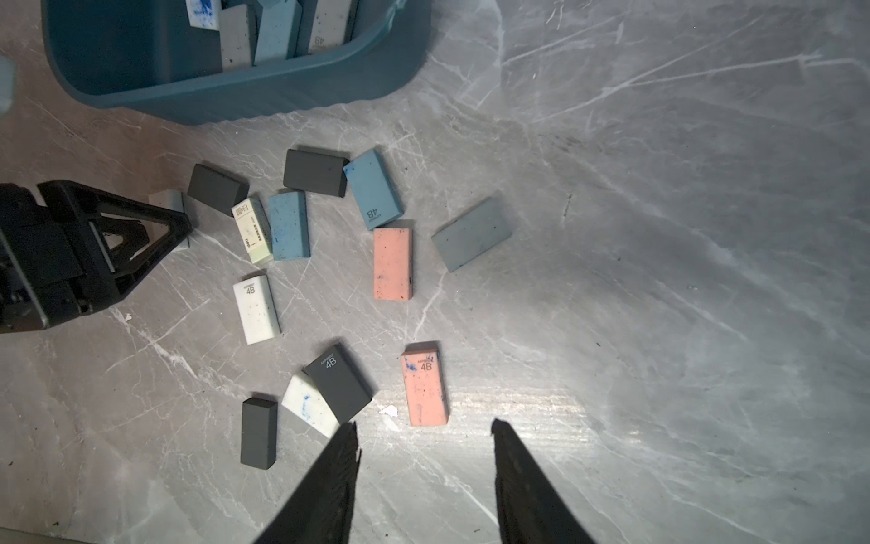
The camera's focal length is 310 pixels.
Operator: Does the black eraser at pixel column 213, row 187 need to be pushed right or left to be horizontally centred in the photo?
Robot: right
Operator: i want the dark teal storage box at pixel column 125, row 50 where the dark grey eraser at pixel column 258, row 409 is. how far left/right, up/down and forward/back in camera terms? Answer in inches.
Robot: 3.8 inches right / 9.8 inches down / 0.2 inches forward
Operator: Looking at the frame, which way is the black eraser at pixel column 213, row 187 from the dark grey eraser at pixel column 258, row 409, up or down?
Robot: up
